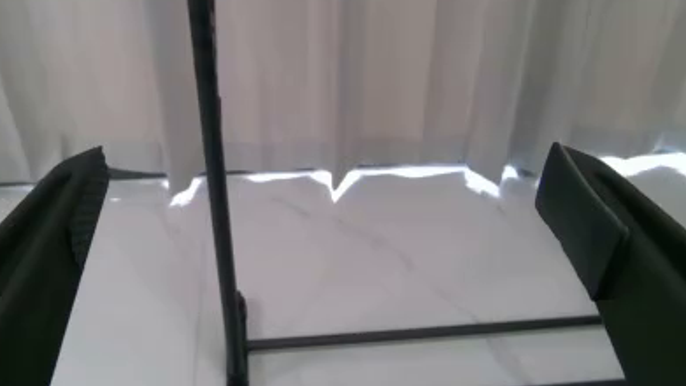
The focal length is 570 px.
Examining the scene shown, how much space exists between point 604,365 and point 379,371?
0.380 m

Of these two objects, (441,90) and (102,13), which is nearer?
(102,13)

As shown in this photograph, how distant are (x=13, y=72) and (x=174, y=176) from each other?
44.1 cm

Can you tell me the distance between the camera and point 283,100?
133.7 centimetres

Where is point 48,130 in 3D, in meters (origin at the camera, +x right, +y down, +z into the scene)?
(-0.739, -0.156, 1.359)

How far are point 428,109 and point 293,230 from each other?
0.439m

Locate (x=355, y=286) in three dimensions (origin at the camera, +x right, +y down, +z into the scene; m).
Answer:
(0.023, 0.188, 1.162)

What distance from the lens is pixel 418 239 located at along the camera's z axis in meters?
1.299

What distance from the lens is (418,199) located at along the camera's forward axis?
142.9cm

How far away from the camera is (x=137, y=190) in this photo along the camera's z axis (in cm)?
137.9

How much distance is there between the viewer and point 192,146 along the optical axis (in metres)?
1.348

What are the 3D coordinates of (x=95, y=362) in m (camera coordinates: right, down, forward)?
(-0.428, 0.294, 0.954)

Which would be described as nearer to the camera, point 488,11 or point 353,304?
point 353,304

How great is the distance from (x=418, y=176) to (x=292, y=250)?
1.373 ft

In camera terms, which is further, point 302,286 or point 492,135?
point 492,135

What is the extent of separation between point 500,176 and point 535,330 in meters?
0.479

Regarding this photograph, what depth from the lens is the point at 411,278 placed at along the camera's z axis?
1.193 meters

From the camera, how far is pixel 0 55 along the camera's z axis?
1201mm

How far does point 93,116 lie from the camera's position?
1.363 metres

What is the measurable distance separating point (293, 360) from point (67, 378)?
0.381 meters

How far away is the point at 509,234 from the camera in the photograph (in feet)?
4.364
